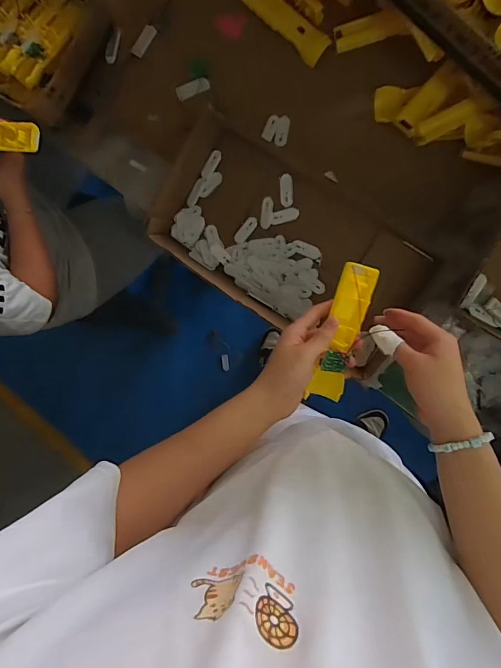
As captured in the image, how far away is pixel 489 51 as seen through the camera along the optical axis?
458 millimetres

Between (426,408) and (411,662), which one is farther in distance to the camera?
(426,408)

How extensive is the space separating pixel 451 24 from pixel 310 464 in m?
0.533

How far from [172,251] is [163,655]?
0.545m

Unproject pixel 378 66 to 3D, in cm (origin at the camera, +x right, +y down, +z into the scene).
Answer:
(20.4, -42.6, 62.6)

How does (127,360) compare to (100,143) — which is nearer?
(100,143)

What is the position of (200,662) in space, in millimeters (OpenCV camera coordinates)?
(-21, 138, 165)

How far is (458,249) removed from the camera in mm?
604

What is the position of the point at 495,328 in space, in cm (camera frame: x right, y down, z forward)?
(34.9, -0.7, 55.8)

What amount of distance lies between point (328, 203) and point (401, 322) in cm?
25.5

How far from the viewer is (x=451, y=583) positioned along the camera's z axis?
0.310 meters

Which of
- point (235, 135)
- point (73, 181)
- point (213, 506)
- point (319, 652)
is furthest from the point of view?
point (73, 181)

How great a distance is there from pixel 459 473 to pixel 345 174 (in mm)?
473

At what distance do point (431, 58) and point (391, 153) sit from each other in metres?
0.129

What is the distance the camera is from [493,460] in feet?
1.246

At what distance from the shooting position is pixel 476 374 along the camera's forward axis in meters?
0.616

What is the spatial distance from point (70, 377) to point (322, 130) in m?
1.342

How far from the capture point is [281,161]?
2.065 ft

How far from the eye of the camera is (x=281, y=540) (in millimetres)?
252

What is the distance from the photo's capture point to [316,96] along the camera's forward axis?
0.655 metres

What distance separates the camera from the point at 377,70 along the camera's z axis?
626 mm

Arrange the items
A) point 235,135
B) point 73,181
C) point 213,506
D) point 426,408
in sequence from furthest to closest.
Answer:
point 73,181
point 235,135
point 426,408
point 213,506

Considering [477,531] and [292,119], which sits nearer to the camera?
[477,531]
